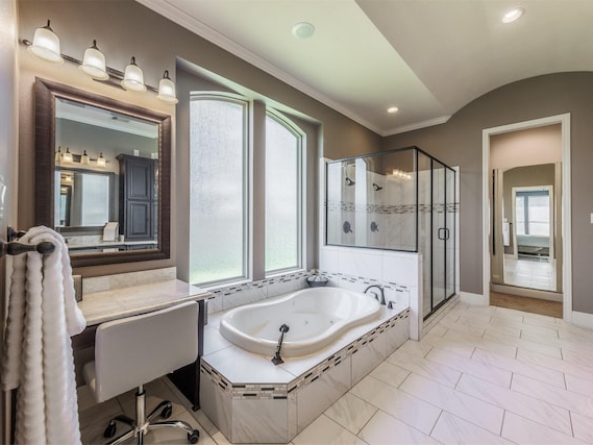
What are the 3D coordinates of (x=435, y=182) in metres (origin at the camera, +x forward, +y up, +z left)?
(3.55, 0.53, -1.87)

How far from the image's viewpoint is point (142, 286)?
6.22ft

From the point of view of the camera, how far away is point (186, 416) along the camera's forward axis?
1.68m

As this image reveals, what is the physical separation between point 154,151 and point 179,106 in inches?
18.9

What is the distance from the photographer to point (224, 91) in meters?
2.51

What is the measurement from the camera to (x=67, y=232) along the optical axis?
1.67 m

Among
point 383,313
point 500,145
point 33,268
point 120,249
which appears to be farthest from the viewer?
point 500,145

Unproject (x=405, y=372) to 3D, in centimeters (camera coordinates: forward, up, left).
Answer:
(209, -119, -87)

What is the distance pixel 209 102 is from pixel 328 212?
1.83 metres

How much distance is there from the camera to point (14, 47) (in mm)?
1318

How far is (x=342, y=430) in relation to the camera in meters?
1.53

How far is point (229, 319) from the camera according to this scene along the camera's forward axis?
7.11 feet

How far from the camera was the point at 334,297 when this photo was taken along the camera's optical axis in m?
2.91

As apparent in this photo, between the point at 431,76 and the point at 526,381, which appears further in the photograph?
the point at 431,76

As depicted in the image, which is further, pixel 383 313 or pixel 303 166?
pixel 303 166

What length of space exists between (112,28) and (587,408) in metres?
3.95

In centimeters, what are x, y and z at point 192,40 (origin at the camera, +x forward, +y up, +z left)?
(217, 146, 83)

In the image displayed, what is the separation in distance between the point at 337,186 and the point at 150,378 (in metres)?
2.74

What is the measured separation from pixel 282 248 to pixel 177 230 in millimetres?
1285

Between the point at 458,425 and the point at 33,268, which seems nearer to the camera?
the point at 33,268

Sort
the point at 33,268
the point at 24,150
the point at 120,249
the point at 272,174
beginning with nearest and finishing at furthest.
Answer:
the point at 33,268 → the point at 24,150 → the point at 120,249 → the point at 272,174

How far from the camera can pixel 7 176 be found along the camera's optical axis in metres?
1.09

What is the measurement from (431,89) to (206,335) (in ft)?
11.6
